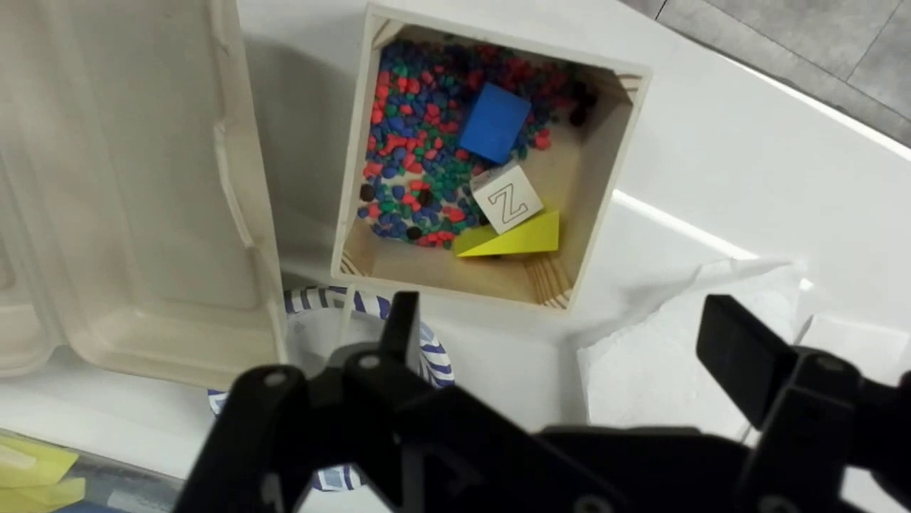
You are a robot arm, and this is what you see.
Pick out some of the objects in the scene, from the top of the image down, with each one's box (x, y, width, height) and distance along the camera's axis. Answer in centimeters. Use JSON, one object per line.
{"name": "wooden box", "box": [332, 0, 318, 311], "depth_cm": 30.7}
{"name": "blue block", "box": [458, 83, 74, 82], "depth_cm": 28.0}
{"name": "white letter cube", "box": [470, 160, 74, 74], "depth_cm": 28.7}
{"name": "yellow triangular block", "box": [453, 209, 106, 48], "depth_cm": 29.9}
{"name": "white paper napkin", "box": [578, 260, 223, 179], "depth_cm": 36.5}
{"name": "striped paper plate", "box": [209, 286, 245, 206], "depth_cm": 32.3}
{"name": "yellow sticky note", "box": [0, 435, 78, 54], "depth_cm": 37.1}

